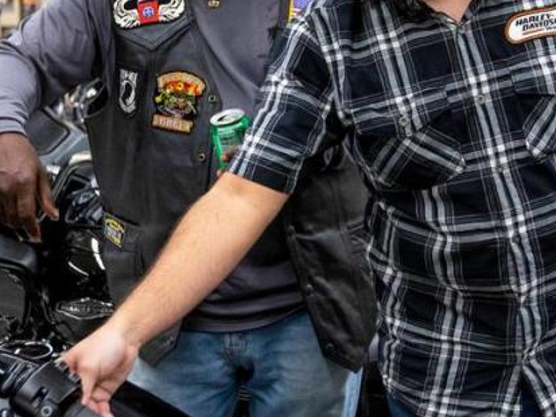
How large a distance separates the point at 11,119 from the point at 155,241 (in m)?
0.34

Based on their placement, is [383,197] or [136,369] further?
[136,369]

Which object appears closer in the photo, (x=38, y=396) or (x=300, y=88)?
(x=38, y=396)

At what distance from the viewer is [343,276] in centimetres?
182

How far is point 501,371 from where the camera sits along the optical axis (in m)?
1.56

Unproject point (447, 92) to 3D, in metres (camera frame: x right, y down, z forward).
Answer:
(0.23, -0.16, 1.48)

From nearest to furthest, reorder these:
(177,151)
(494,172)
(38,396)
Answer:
(38,396)
(494,172)
(177,151)

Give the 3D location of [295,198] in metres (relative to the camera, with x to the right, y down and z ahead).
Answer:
(0.03, -0.02, 1.81)

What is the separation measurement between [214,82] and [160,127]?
4.7 inches

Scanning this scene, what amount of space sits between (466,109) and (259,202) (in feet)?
1.03

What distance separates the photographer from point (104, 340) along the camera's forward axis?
1.24 metres

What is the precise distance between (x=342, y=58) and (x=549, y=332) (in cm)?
49

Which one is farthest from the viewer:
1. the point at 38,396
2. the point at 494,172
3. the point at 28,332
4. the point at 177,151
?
the point at 28,332

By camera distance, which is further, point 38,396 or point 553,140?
point 553,140

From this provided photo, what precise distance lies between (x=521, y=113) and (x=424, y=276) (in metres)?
0.27

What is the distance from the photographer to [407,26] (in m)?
1.50

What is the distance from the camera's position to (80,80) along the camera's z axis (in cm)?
193

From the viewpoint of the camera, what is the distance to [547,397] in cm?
156

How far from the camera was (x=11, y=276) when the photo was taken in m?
2.27

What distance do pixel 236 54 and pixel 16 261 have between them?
0.63 meters

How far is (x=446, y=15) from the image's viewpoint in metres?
1.49

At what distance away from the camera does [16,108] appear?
1718 mm

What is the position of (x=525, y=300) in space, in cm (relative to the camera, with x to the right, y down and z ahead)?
(35, 13, 152)
